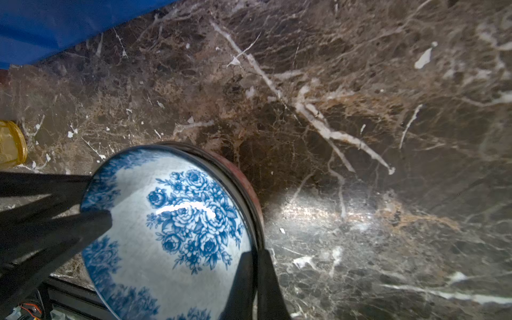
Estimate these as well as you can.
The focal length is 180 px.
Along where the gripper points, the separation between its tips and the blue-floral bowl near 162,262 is 3.0 cm.
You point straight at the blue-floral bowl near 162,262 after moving 7.2 cm left and 4.4 cm down.
